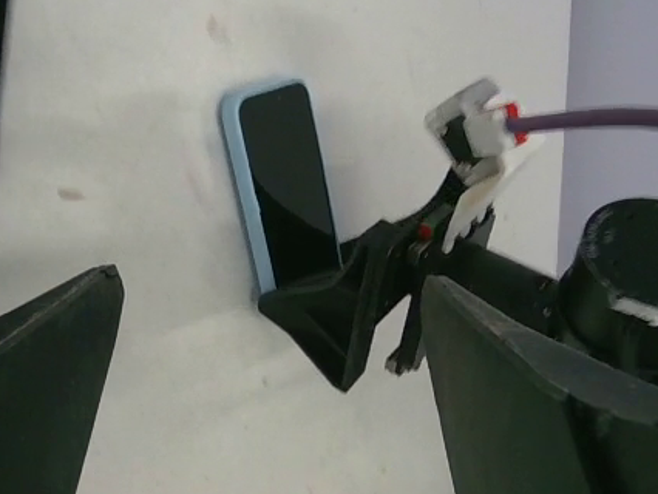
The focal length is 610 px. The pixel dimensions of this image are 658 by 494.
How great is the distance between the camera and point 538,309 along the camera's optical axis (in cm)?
29.4

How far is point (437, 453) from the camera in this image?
0.61 m

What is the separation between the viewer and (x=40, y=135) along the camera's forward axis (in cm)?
26.3

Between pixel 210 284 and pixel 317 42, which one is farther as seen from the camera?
pixel 317 42

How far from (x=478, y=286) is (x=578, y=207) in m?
0.62

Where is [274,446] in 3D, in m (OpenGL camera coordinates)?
(-0.038, -0.135, -0.417)

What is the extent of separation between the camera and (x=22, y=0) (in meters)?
0.25

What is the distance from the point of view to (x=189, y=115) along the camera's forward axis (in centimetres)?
32.7

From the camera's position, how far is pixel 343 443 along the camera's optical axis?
1.588 ft

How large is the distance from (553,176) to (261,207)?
21.78 inches

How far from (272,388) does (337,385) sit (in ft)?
0.28

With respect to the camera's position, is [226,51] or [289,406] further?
[289,406]

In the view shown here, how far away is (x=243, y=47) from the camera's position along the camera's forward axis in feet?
1.15

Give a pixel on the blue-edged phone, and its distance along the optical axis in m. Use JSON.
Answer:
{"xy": [289, 186], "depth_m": 0.383}

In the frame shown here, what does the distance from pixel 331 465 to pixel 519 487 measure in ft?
1.33

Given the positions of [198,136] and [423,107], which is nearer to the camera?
[198,136]

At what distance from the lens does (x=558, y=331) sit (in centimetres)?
27.8

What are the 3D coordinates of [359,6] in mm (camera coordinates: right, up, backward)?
(22, 175, -436)
